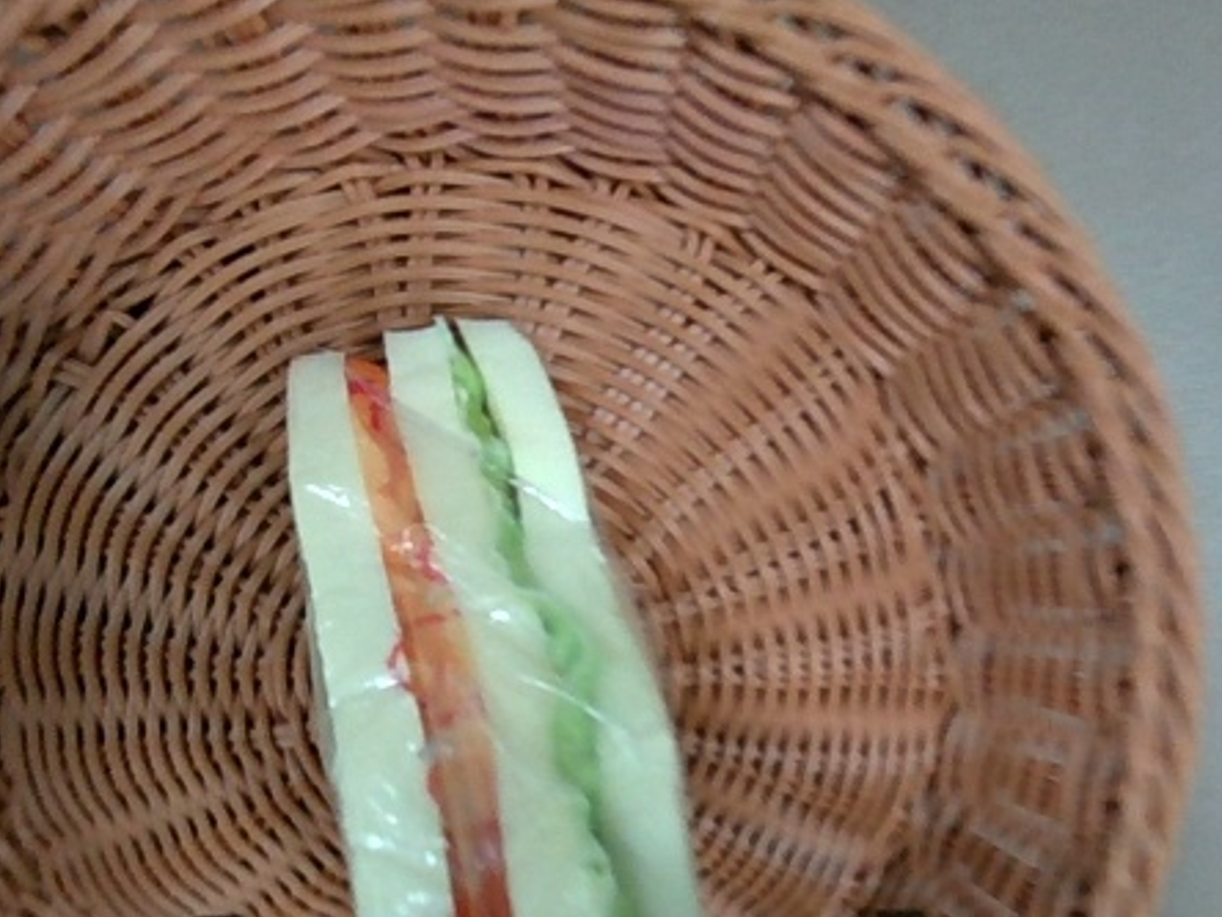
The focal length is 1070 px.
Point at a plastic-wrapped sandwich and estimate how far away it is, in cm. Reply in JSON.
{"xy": [496, 722], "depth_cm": 15.5}
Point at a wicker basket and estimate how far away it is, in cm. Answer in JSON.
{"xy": [147, 152], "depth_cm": 20.0}
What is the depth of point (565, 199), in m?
0.22
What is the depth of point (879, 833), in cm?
25.0
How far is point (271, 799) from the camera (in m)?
0.25
